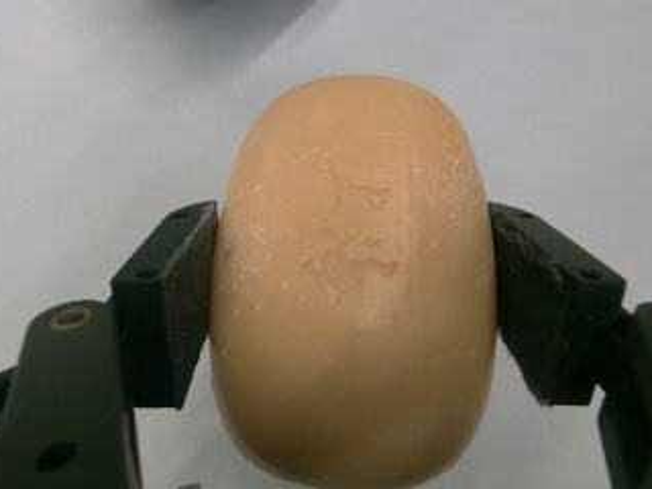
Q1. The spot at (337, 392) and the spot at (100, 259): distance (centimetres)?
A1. 12.8 centimetres

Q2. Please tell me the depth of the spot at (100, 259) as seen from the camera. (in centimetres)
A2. 16.6 centimetres

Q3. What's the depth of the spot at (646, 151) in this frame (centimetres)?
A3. 18.0 centimetres

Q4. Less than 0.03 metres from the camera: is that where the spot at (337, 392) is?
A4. no

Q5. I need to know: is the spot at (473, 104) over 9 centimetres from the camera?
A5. yes

